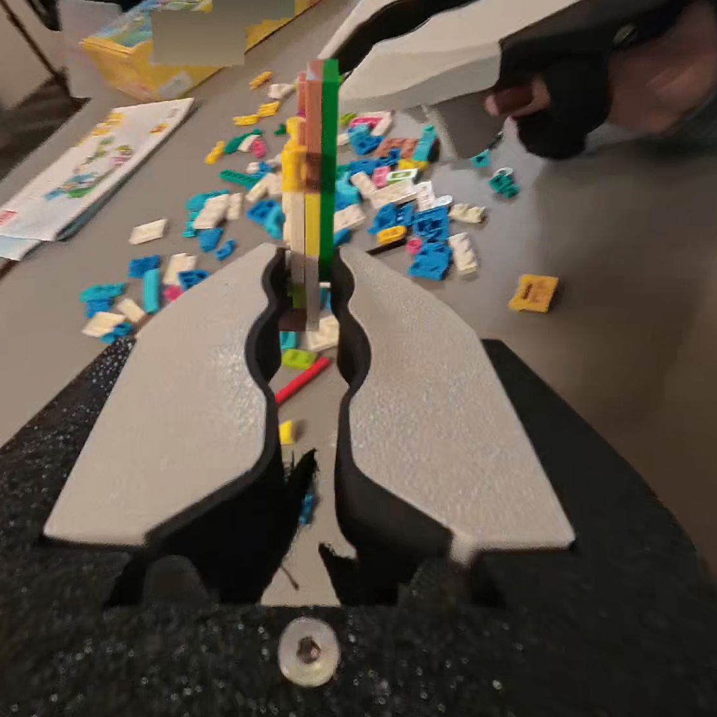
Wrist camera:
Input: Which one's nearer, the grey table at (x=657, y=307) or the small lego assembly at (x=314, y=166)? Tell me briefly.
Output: The small lego assembly, it seems.
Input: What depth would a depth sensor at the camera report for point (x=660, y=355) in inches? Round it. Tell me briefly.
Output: It's 8 in away.
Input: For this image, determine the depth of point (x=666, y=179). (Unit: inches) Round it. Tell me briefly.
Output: About 9 in from the camera.
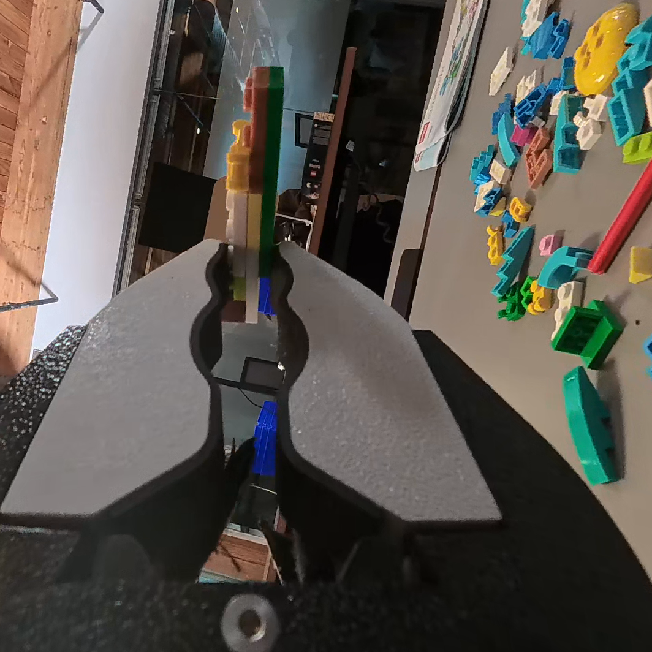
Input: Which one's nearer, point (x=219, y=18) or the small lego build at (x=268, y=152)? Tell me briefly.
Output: The small lego build at (x=268, y=152), it seems.
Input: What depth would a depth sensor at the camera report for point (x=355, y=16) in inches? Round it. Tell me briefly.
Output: It's 146 in away.
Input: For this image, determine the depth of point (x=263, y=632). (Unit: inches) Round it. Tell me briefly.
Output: About 2 in from the camera.
